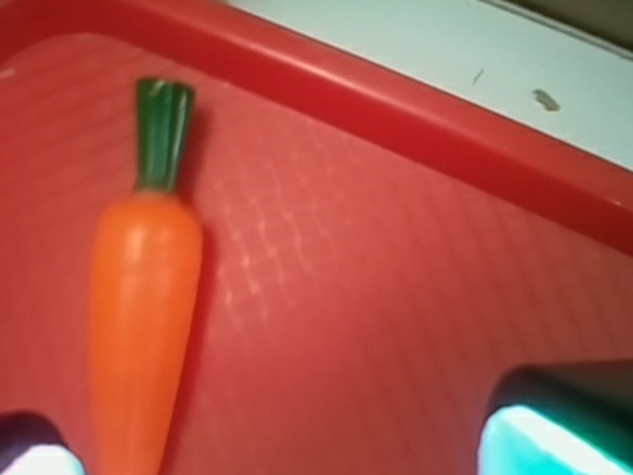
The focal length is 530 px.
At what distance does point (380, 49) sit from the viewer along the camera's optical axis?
7.02 inches

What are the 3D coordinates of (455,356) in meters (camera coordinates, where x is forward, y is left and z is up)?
(0.159, -0.041, -0.035)

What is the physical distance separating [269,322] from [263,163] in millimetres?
50

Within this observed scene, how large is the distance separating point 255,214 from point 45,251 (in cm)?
6.9

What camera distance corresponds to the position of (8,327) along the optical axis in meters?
0.163

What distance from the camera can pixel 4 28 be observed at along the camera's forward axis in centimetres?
17.0

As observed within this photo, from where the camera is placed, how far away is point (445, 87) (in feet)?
0.578

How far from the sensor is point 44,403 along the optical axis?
0.160 metres

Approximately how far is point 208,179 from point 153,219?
0.088 ft

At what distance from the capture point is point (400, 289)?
162 mm

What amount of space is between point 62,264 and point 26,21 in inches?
3.35

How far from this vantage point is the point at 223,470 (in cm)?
15.6

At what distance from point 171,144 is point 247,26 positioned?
4.4cm

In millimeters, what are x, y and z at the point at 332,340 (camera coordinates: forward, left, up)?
(160, -5, -31)

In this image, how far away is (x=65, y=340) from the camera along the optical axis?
16.2cm

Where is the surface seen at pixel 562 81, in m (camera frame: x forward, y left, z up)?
(0.175, -0.081, 0.051)

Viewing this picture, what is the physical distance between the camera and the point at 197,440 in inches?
6.18

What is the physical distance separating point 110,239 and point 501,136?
116mm
